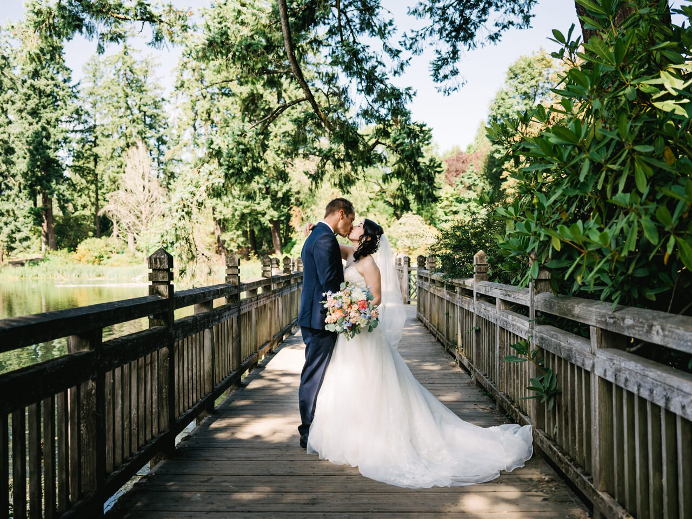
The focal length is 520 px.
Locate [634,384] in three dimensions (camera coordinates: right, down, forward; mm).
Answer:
(1291, 559, 2301)

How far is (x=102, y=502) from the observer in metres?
2.77

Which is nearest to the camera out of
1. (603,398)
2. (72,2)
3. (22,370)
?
(22,370)

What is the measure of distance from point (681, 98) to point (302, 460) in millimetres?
3246

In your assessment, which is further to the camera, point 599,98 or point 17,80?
point 17,80

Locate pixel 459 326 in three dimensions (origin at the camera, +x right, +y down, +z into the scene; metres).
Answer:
(1.58, 0.93, 7.15)

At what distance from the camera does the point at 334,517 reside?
2881 mm

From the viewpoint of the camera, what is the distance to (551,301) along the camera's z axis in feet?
10.8

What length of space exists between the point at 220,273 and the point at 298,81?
1394cm

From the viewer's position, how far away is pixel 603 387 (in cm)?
263

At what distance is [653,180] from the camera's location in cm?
229

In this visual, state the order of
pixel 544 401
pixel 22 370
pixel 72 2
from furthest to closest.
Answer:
pixel 72 2 > pixel 544 401 > pixel 22 370

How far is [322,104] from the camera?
14844 millimetres

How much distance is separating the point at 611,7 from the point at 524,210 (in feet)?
3.76

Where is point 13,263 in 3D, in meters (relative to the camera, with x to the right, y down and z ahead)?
(-25.70, 0.27, 39.78)

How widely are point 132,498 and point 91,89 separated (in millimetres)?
51904

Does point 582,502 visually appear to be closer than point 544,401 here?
Yes

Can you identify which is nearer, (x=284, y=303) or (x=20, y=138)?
(x=284, y=303)

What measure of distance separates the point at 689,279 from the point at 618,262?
0.29 metres

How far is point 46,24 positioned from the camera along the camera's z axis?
8227mm

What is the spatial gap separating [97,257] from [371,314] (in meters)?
41.2

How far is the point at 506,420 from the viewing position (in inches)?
185

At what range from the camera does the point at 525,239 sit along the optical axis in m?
3.09
